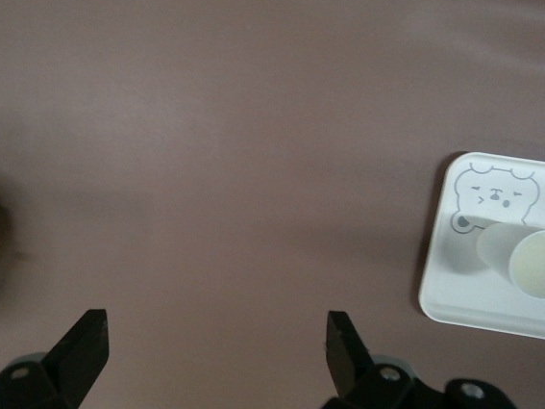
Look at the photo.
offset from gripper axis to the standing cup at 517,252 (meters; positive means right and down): (0.301, 0.023)
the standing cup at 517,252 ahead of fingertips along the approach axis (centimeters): 22.3
